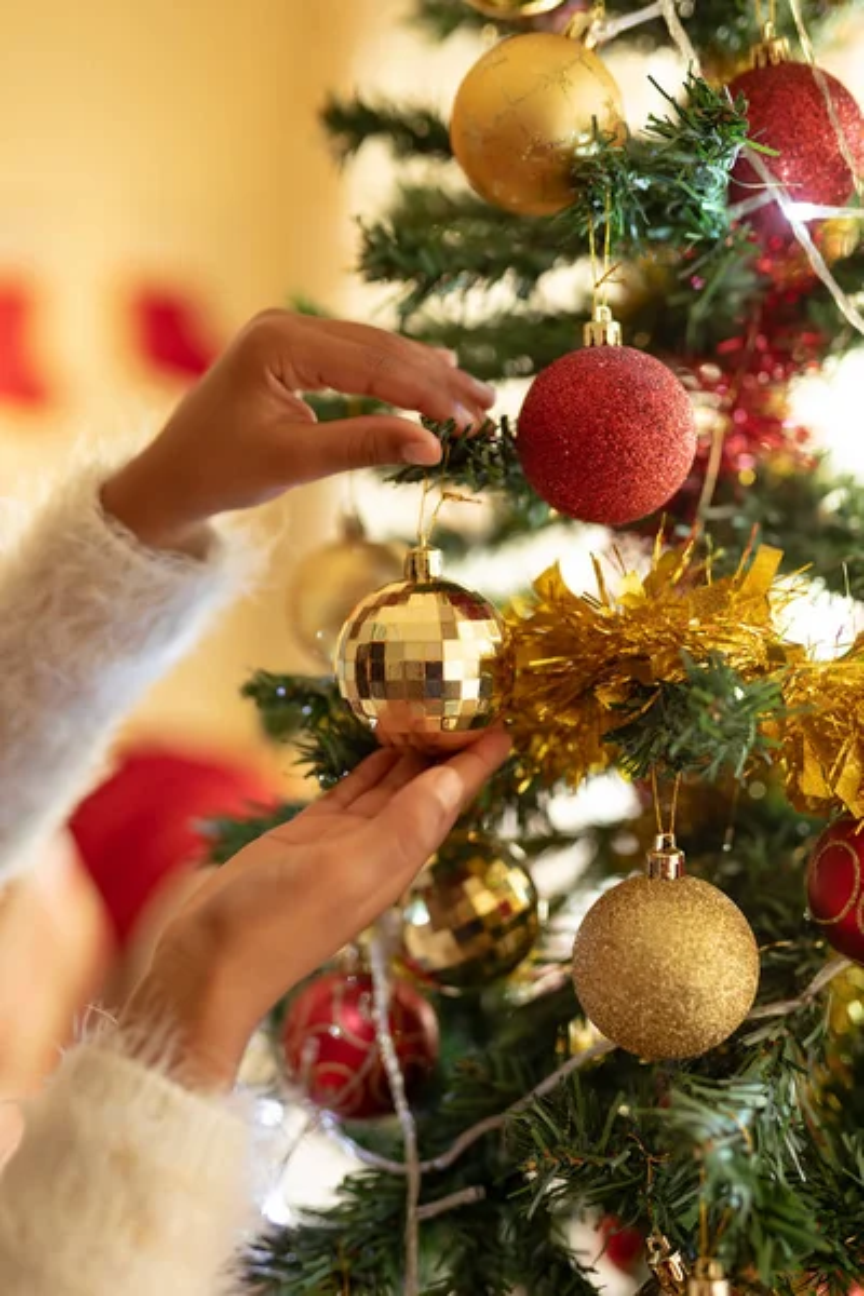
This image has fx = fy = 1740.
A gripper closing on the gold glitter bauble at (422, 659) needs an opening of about 2.2 inches.
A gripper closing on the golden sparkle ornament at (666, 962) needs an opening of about 2.4 inches.
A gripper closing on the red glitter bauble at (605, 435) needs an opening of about 2.4 inches.
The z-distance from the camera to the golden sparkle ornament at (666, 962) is 22.2 inches.
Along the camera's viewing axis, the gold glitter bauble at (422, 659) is 23.4 inches out.
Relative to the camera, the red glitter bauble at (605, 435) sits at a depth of 23.3 inches.
